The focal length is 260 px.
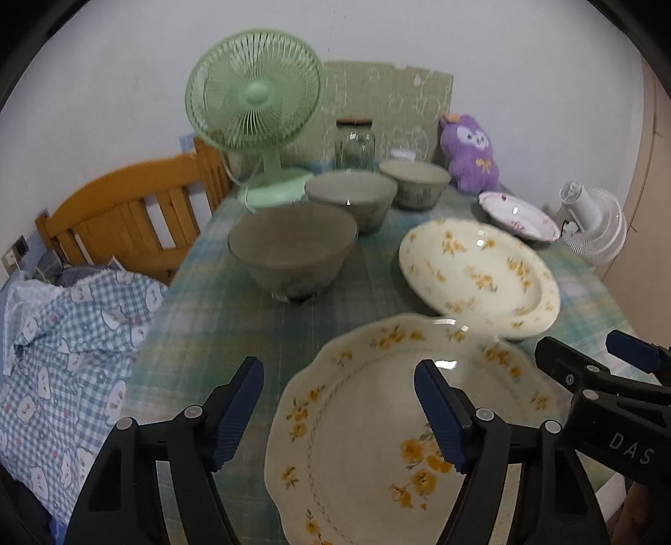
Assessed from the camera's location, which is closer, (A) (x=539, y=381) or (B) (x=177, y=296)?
(A) (x=539, y=381)

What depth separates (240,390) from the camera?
0.086m

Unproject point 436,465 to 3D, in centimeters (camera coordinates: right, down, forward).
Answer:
(6.9, 12.2, 14.2)

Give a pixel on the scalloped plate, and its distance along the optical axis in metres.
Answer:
(377, 439), 0.159 metres

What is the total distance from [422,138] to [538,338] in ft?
1.781

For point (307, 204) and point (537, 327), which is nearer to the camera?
point (537, 327)

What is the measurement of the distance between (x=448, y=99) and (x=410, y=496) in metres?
0.731

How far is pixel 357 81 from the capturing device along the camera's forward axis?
0.439 metres

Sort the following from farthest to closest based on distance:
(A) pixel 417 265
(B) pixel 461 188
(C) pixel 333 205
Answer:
1. (B) pixel 461 188
2. (C) pixel 333 205
3. (A) pixel 417 265

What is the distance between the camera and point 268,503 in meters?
0.130

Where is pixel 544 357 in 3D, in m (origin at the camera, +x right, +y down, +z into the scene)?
(0.112, 0.035, 0.104)

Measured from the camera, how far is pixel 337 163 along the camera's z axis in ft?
1.564

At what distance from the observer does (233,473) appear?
5.69 inches

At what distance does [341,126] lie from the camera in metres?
0.415

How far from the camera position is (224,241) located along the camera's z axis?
361 mm

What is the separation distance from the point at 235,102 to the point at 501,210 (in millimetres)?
505

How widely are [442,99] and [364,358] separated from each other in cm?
63.3

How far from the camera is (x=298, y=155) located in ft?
1.849
